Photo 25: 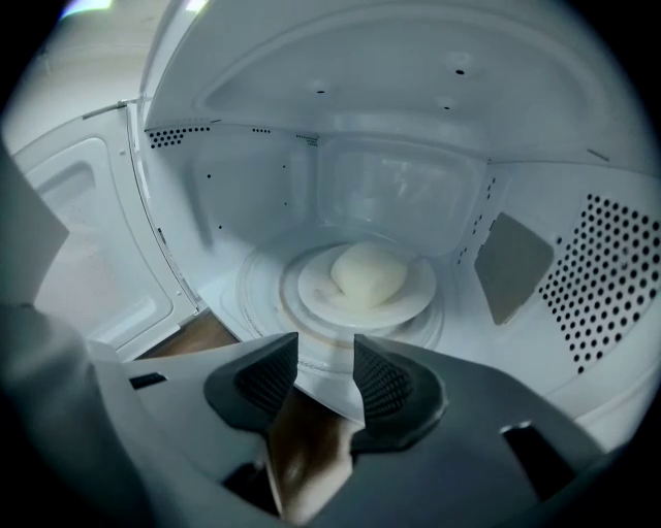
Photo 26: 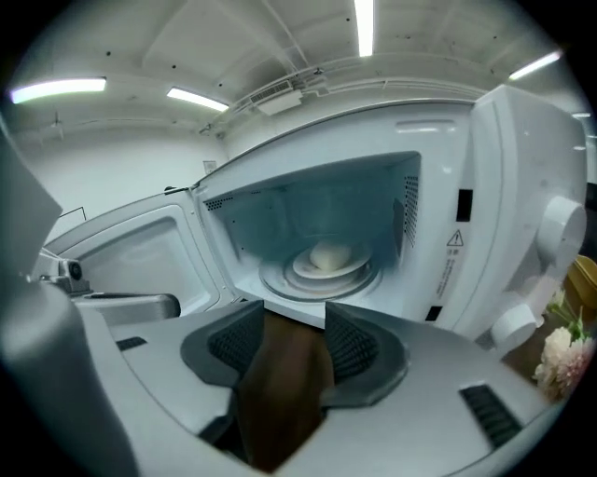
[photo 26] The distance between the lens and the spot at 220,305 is 0.247 m.
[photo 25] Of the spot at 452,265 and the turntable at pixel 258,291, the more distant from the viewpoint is the spot at 452,265.
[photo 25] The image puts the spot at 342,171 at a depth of 0.265 m.
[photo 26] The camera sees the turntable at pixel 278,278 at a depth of 0.273 m.
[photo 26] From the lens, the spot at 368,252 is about 0.260 m away.
